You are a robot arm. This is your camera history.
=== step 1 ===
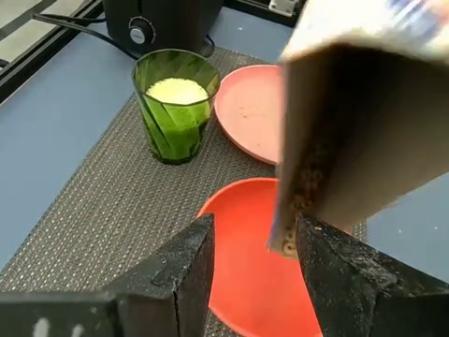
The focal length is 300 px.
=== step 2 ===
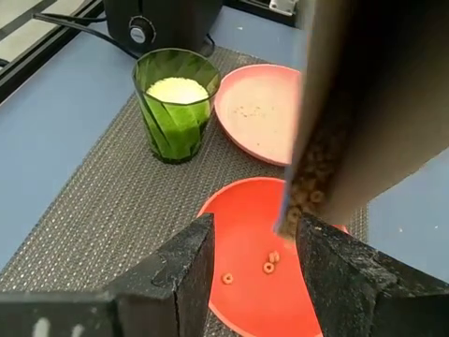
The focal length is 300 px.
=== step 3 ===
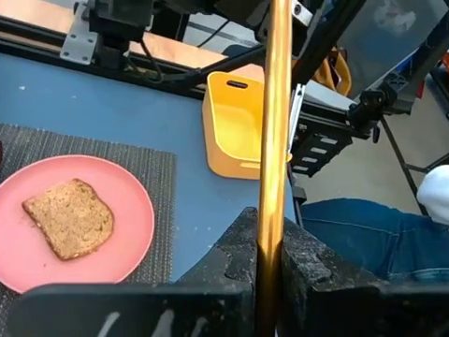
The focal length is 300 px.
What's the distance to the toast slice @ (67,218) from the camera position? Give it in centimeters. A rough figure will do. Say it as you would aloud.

Forty centimetres.

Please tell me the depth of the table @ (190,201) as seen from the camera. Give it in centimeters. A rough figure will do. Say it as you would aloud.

Fifty centimetres.

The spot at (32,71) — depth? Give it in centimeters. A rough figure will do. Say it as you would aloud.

Fifty-two centimetres.

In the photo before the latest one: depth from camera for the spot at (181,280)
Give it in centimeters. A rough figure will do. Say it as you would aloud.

Six centimetres.

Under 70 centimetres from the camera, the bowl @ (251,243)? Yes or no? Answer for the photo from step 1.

Yes.

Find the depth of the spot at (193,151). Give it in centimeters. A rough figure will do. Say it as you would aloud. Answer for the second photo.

Thirty-seven centimetres.

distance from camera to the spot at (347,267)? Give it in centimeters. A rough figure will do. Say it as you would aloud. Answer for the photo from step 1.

Six centimetres.

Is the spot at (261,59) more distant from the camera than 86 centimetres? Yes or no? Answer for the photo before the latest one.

No.

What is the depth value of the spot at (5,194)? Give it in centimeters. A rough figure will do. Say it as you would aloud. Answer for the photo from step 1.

Thirty-two centimetres.

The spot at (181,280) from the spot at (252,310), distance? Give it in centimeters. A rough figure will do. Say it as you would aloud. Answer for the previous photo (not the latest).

Twenty-four centimetres.

